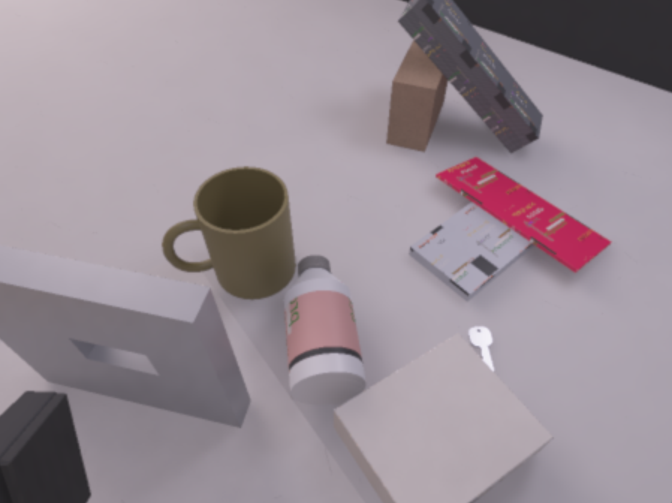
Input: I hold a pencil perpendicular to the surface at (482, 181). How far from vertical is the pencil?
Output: 12°
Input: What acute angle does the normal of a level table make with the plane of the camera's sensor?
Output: 50°
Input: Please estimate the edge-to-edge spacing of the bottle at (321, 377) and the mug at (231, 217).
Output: 0.01 meters
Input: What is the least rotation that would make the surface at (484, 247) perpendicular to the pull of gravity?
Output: 0°
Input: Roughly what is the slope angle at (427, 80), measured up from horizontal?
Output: 1°
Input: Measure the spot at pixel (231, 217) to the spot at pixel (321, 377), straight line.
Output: 0.20 meters
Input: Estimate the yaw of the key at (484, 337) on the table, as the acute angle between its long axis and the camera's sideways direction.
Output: 87°
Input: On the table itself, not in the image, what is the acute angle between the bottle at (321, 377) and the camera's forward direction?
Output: 7°
